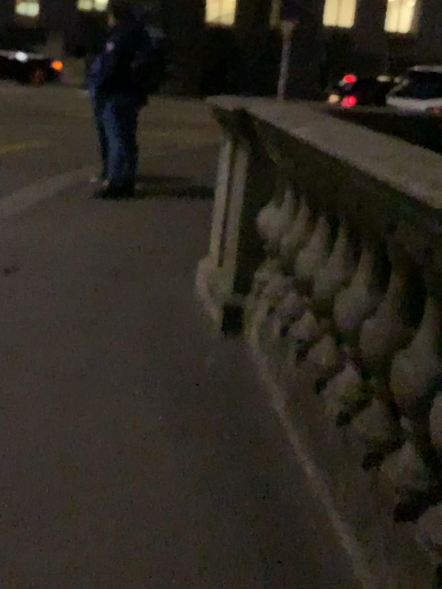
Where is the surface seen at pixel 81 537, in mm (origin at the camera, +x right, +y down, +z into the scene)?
(-375, 648, 2331)

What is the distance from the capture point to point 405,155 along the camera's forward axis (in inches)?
87.2

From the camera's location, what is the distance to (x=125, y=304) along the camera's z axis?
14.1ft

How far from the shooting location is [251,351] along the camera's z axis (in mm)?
3724

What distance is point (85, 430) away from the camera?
2919 mm

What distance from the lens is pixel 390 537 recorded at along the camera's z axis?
85.9 inches

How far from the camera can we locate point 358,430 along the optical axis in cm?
251

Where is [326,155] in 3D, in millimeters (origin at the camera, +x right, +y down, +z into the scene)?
(313, -413, 2503)

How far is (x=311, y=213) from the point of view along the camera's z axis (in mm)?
3100

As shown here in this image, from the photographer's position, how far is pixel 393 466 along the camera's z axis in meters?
2.25

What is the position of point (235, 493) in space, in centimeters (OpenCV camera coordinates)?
(4, 60, 264)

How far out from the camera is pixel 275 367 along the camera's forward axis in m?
3.34
